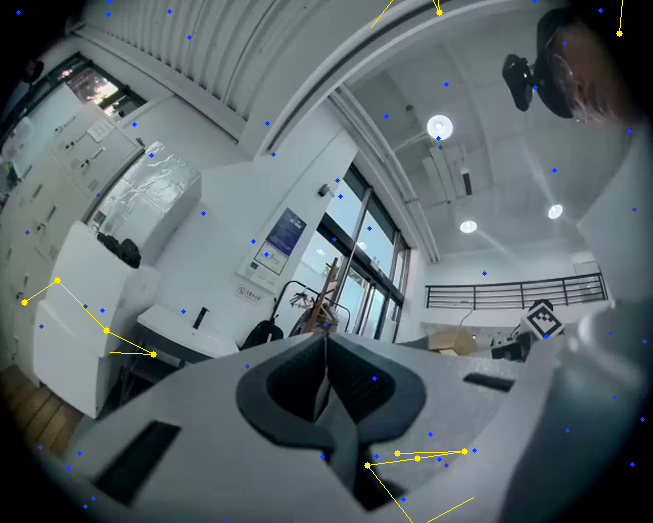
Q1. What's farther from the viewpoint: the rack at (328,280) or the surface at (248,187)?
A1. The surface at (248,187) lies farther out.

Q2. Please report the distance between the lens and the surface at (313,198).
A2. Its depth is about 6.2 ft.

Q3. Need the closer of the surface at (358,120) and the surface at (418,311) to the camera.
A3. The surface at (358,120), by the look of it.

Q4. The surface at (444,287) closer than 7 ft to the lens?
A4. No.

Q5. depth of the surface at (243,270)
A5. The surface at (243,270) sits about 4.1 ft away.

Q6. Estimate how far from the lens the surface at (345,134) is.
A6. Somewhere near 8.7 ft.

